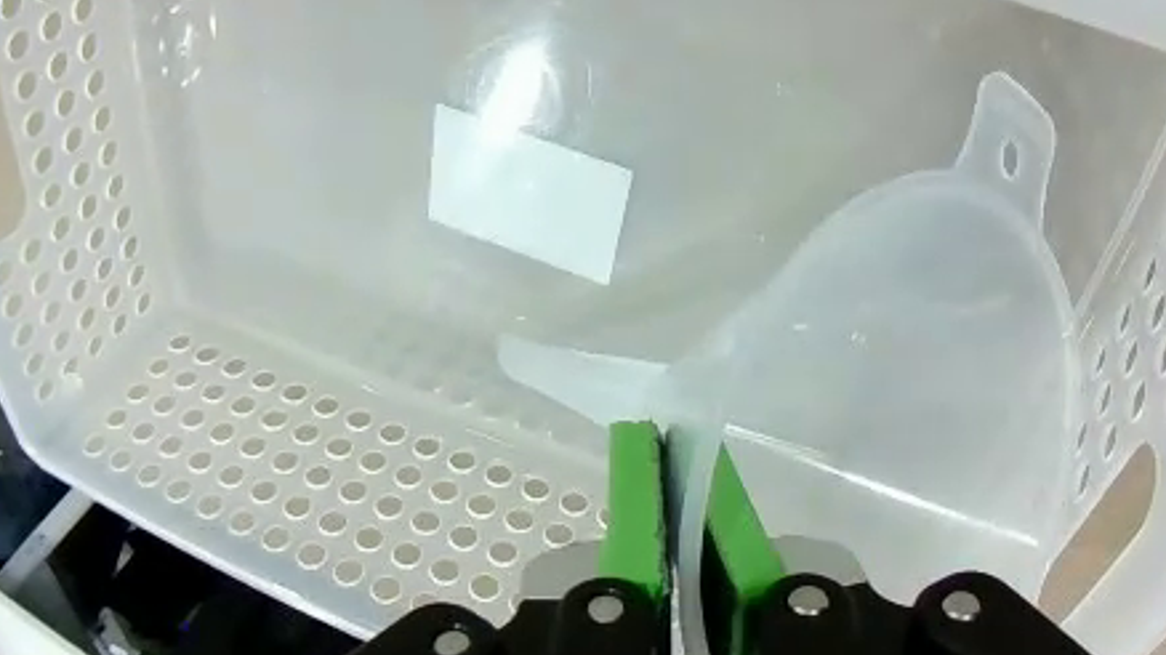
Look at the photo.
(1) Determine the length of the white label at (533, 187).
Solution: Around 5.1 cm
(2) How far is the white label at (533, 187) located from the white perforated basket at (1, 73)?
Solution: Around 13.7 cm
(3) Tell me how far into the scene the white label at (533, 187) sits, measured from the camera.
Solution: Around 23.2 cm
